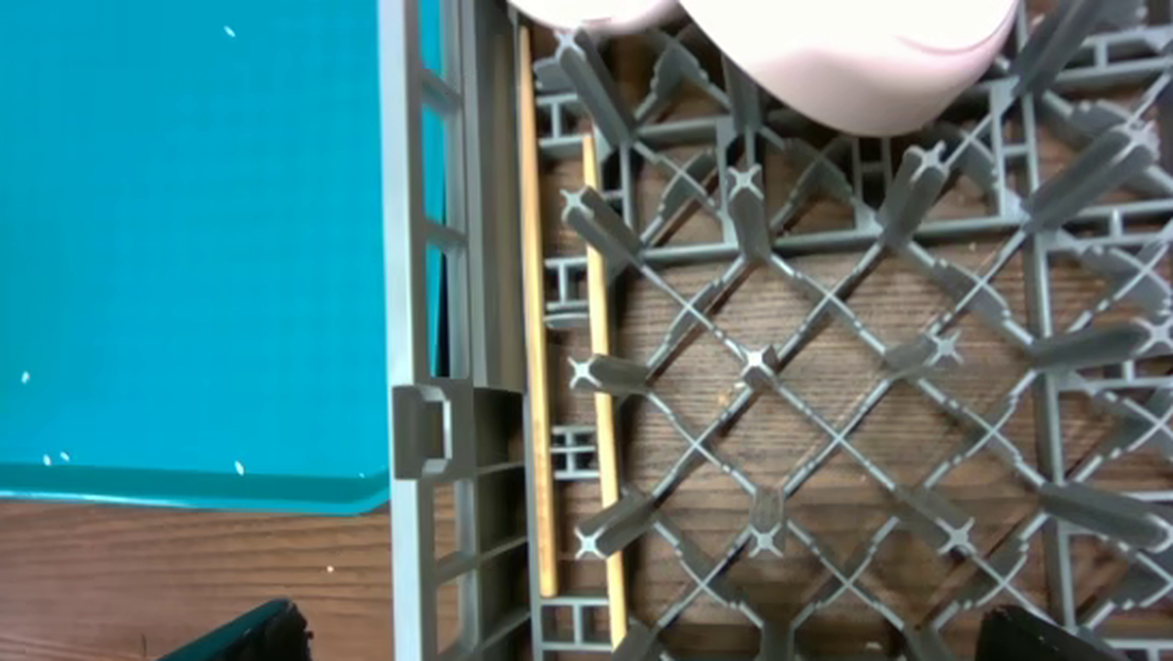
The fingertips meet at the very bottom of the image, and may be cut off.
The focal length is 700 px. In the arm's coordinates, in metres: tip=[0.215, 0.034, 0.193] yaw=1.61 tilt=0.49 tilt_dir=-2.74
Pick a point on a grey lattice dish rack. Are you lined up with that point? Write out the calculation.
Grey lattice dish rack: pixel (1131, 151)
Where the gripper would land: (731, 483)
Offset right in the image ~ 0.120 m
Offset up in the image ~ 0.106 m
Image right, in the arm's axes = (cos(yaw), sin(yaw)) = (cos(1.61), sin(1.61)) = (-0.039, 0.999)
Image up, in the arm's axes = (-sin(yaw), cos(yaw)) = (-0.999, -0.039)
Move = offset right * image right + offset up * image up = 0.120 * (-0.039, 0.999) + 0.106 * (-0.999, -0.039) = (-0.111, 0.116) m
Goal = tip + move = (0.215, 0.034) + (-0.111, 0.116) = (0.104, 0.150) m
Distance to move = sqrt((-0.111)**2 + 0.116**2) = 0.161 m
Lined up (within 0.02 m)? 0.161 >= 0.02, so no
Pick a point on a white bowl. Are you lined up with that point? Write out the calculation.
White bowl: pixel (868, 61)
Where the gripper would land: (731, 483)
Offset right in the image ~ 0.042 m
Offset up in the image ~ 0.121 m
Image right, in the arm's axes = (cos(yaw), sin(yaw)) = (cos(1.61), sin(1.61)) = (-0.039, 0.999)
Image up, in the arm's axes = (-sin(yaw), cos(yaw)) = (-0.999, -0.039)
Move = offset right * image right + offset up * image up = 0.042 * (-0.039, 0.999) + 0.121 * (-0.999, -0.039) = (-0.123, 0.037) m
Goal = tip + move = (0.215, 0.034) + (-0.123, 0.037) = (0.092, 0.071) m
Distance to move = sqrt((-0.123)**2 + 0.037**2) = 0.128 m
Lined up (within 0.02 m)? 0.128 >= 0.02, so no
